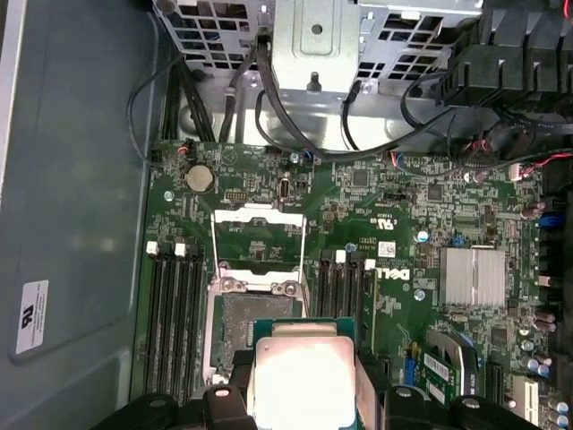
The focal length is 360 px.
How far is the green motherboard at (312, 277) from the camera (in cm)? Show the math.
True span ≈ 30.1 cm
Opposite edges: (140, 269), (538, 288)
Span in pixels = √((538 − 140)² + (288 − 269)²) = 398 px
Distance from the camera = focal length × true span / span in pixels = 360 × 30.1 / 398 = 27.2 cm
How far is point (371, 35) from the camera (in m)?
0.229
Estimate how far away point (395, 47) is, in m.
0.242
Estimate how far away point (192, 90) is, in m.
0.286
